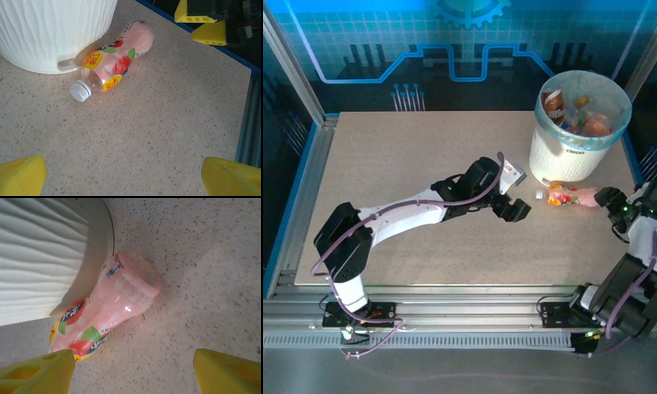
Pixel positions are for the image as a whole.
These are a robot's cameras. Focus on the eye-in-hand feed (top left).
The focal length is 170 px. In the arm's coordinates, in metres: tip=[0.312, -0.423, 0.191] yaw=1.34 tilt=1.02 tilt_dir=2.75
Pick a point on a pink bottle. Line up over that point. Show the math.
Pink bottle: at (113, 61)
Where the gripper would land: (93, 188)
Offset right in the picture ≈ 0.012 m
Offset up in the picture ≈ 0.177 m
Picture right, in the arm's axes = (cos(yaw), sin(yaw)) = (cos(1.34), sin(1.34)) = (0.229, 0.973)
Picture up, in the arm's axes = (-sin(yaw), cos(yaw)) = (-0.973, 0.229)
Move = offset right * picture right + offset up * picture up = 0.012 * (0.229, 0.973) + 0.177 * (-0.973, 0.229) = (-0.169, 0.052) m
Goal = tip + move = (0.312, -0.423) + (-0.169, 0.052) = (0.143, -0.371) m
Distance to move = sqrt((-0.169)^2 + 0.052^2) = 0.177 m
Lined up already (within 0.02 m)? 0.177 >= 0.02, so no
